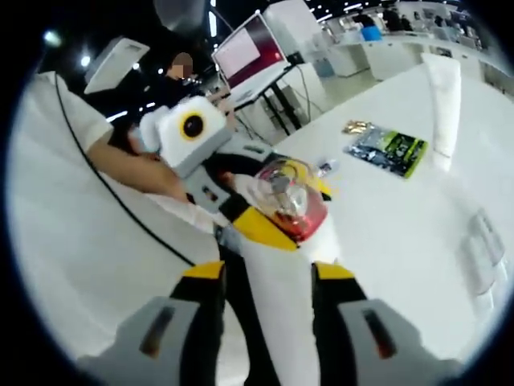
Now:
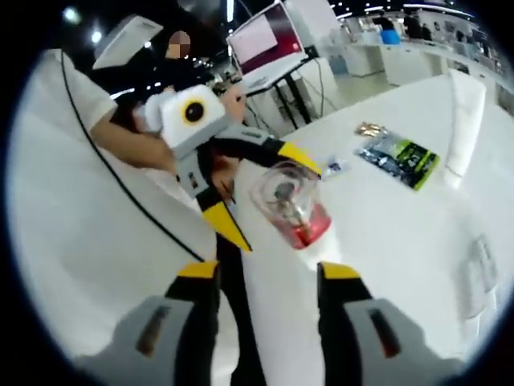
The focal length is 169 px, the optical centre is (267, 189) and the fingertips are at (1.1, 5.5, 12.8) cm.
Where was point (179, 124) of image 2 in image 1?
[178, 140]
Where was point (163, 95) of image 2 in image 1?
[157, 112]
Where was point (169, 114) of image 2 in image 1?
[166, 131]
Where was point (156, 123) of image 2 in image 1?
[153, 142]
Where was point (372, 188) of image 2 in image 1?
[363, 183]
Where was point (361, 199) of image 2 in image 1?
[353, 194]
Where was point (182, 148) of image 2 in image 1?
[184, 166]
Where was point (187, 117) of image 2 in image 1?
[186, 133]
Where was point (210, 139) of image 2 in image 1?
[212, 154]
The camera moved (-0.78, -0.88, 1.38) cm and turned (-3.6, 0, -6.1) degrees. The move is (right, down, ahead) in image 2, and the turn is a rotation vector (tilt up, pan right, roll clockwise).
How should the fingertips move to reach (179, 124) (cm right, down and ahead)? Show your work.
In image 1: (178, 140)
Lens distortion: too large to triangulate
Estimated depth ≈ 14.6 cm
Right of the camera ≈ -9.0 cm
Down from the camera ≈ -6.6 cm
Offset = (right, down, depth) - fingertips = (-9.0, -6.6, 14.6) - (1.1, 5.5, 12.8) = (-10.1, -12.1, 1.8) cm
If I closed now, would that point be between the fingertips? no
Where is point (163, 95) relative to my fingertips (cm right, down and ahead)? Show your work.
In image 1: (157, 112)
Lens distortion: too large to triangulate
Estimated depth ≈ 15.2 cm
Right of the camera ≈ -12.6 cm
Down from the camera ≈ -11.4 cm
Offset = (right, down, depth) - fingertips = (-12.6, -11.4, 15.2) - (1.1, 5.5, 12.8) = (-13.7, -16.9, 2.4) cm
If I closed now, would that point be between the fingertips? no
